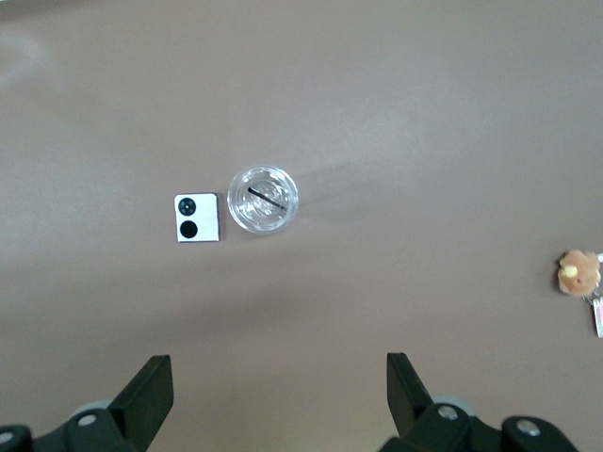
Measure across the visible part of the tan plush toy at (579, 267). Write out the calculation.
Physical size ≈ 7.7 cm
Opposite edges: (579, 250), (579, 296)
Size in pixels = 296 - 250 = 46 px
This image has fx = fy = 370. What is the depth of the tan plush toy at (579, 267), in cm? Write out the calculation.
Distance from the camera = focal length × physical size / size in pixels = 370 × 7.7 / 46 = 61.9 cm
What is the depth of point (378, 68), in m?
0.62
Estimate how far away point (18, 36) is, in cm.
63.4
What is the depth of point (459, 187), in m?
0.63
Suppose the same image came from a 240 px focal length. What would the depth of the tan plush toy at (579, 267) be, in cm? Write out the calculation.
Distance from the camera = focal length × physical size / size in pixels = 240 × 7.7 / 46 = 40.2 cm
